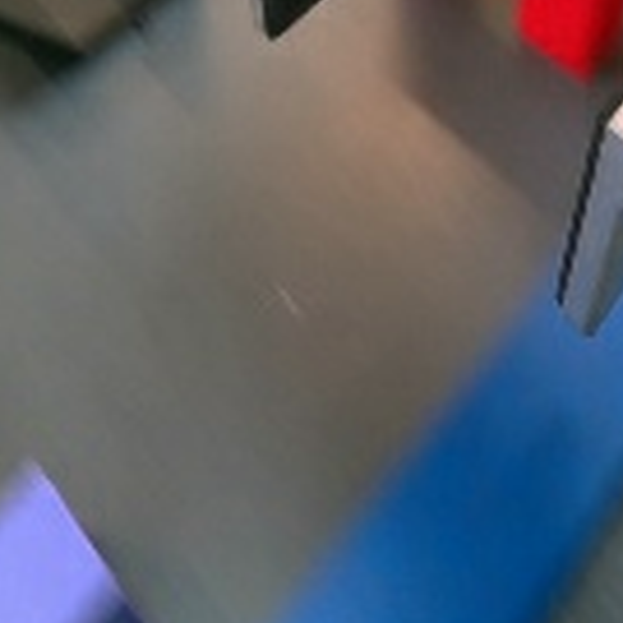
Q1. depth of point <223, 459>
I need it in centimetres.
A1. 21 centimetres.

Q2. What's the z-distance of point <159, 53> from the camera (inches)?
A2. 11 inches.

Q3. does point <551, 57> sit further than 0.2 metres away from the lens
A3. Yes.

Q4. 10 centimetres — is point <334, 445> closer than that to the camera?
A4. No.

